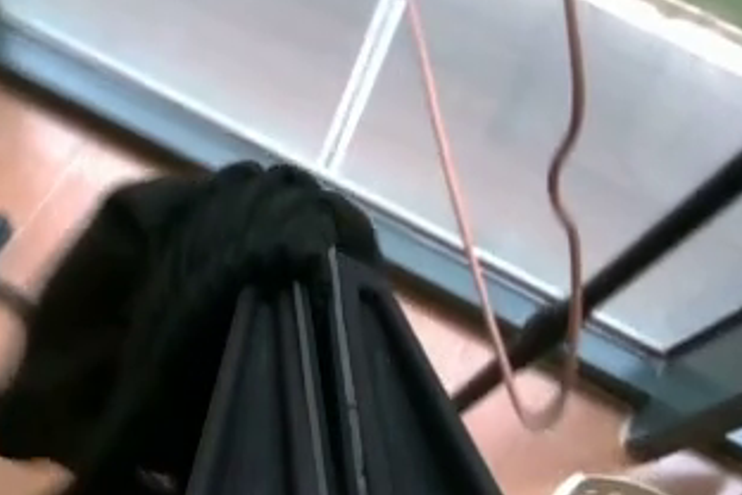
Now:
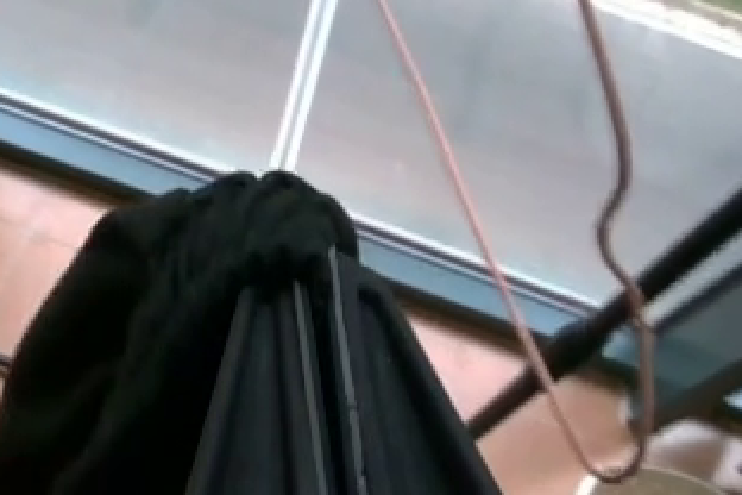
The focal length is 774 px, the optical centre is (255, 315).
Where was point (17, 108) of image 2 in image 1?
[70, 57]
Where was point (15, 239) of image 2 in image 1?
[49, 179]
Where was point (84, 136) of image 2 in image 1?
[132, 93]
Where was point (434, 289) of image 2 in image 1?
[451, 286]
